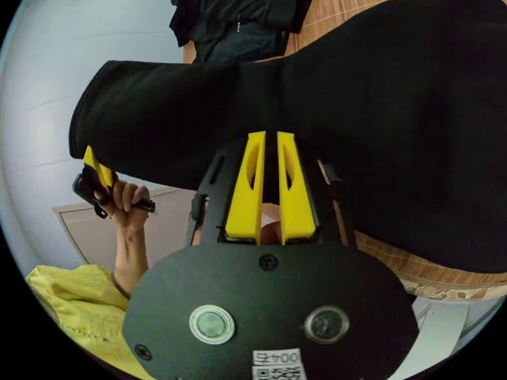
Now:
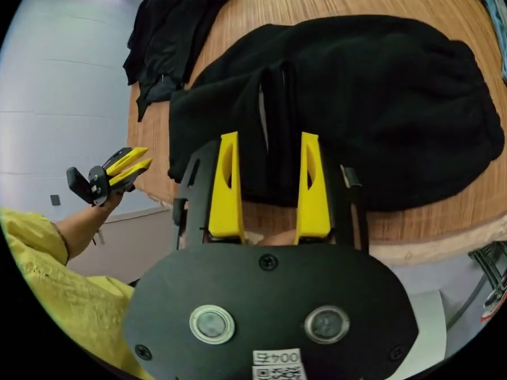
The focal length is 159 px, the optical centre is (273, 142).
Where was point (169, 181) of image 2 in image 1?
hidden
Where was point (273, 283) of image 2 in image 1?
on the gripper
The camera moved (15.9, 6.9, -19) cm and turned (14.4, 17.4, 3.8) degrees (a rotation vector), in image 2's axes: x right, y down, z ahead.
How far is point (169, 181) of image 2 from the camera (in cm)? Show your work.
In image 1: hidden, so can't triangulate
Depth ≈ 48.4 cm
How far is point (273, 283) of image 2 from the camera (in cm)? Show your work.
In image 1: it moves with the camera, so can't triangulate
Depth ≈ 3.9 cm
